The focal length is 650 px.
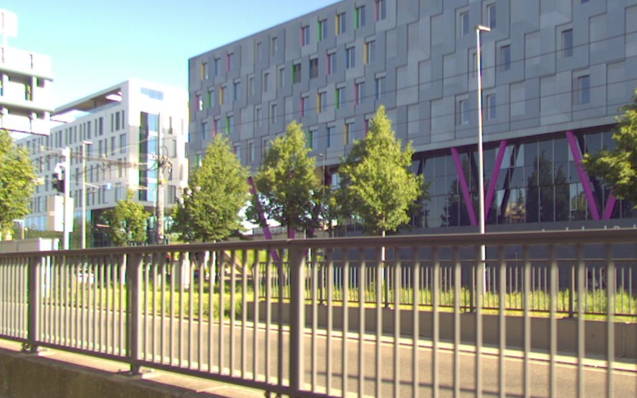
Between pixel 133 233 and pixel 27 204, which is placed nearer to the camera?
pixel 27 204

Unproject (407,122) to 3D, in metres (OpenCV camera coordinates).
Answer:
(8.27, -6.79, 60.08)

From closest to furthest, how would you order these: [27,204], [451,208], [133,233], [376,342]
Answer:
[376,342] < [27,204] < [133,233] < [451,208]

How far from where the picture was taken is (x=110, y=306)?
18.1 feet

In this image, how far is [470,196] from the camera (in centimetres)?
5652

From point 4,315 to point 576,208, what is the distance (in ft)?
157

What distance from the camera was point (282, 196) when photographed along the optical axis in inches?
2008

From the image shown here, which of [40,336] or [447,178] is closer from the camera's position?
[40,336]

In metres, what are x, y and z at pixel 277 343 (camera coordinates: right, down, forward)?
(-0.78, 2.75, 12.70)

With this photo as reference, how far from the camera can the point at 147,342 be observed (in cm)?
1293

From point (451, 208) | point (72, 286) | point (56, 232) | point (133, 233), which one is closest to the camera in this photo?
point (72, 286)

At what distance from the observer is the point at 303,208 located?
5368 cm

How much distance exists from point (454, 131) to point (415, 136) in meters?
4.30

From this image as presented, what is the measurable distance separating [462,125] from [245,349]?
155ft

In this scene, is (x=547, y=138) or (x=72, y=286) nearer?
(x=72, y=286)

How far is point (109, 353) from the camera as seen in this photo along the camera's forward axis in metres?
11.7

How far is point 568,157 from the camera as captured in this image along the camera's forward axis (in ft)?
162

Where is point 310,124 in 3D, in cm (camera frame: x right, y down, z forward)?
(-61, -753, 6983)

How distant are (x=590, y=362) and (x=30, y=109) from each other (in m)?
17.0

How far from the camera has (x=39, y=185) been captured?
100 feet

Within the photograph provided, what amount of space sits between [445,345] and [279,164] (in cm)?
4225

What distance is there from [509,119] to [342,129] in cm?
1935

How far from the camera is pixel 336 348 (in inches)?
468
